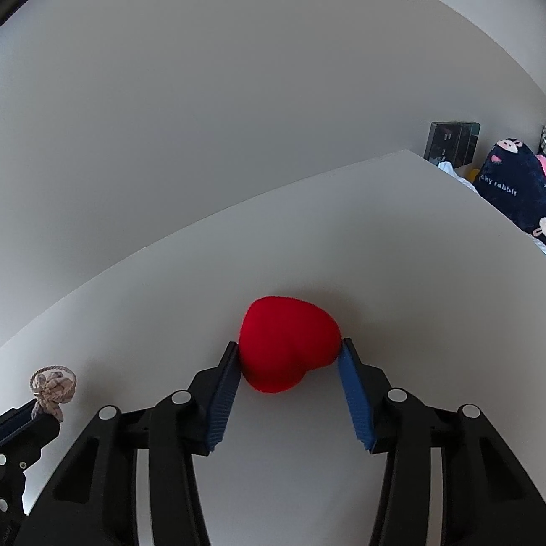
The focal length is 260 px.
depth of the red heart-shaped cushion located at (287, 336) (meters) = 0.11
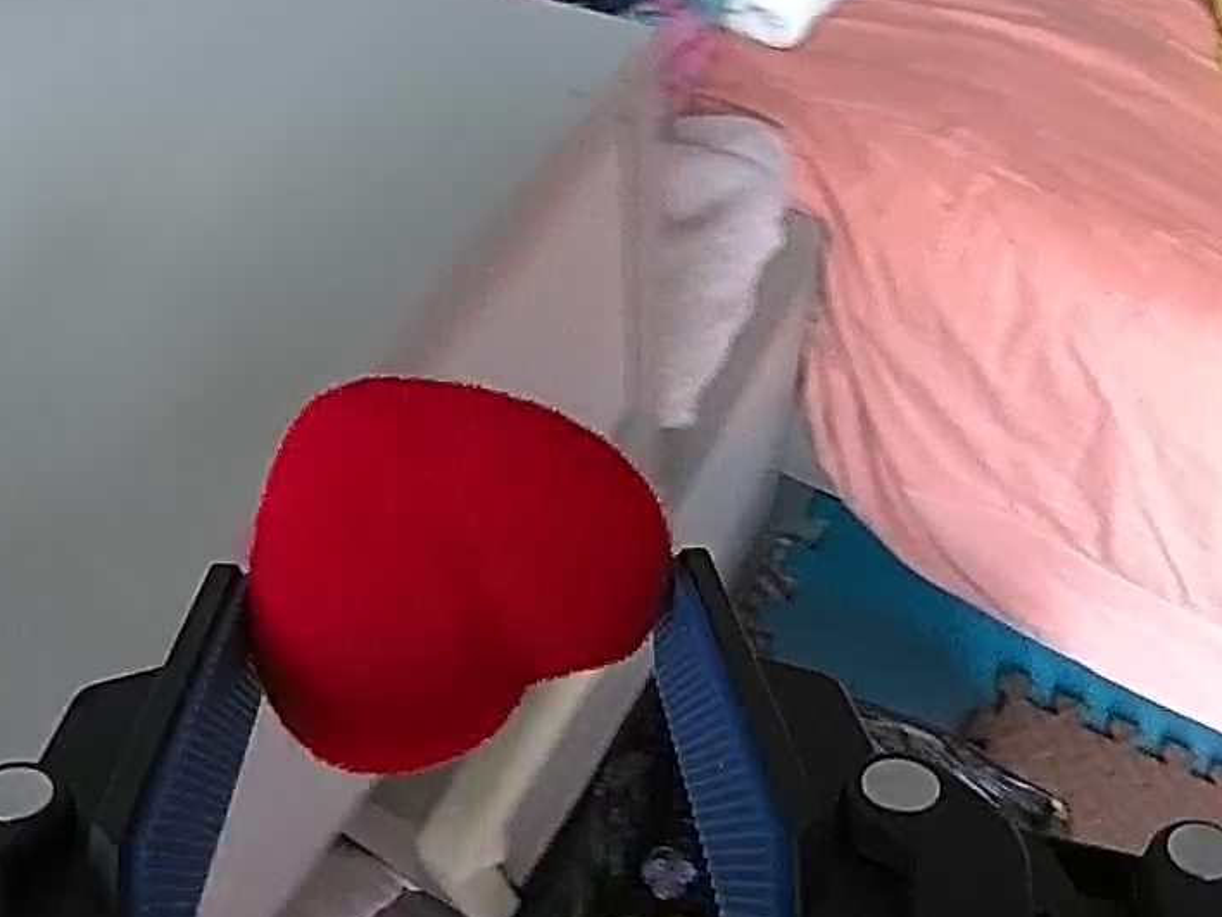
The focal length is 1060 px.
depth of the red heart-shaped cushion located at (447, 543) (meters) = 0.11
